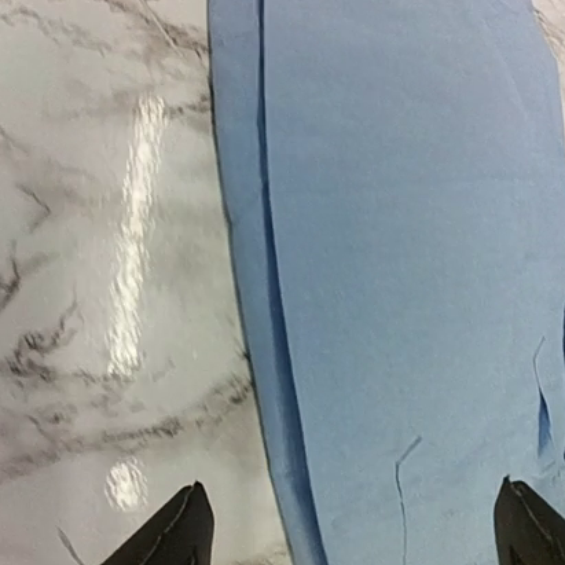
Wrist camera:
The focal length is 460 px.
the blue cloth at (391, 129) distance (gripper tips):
176mm
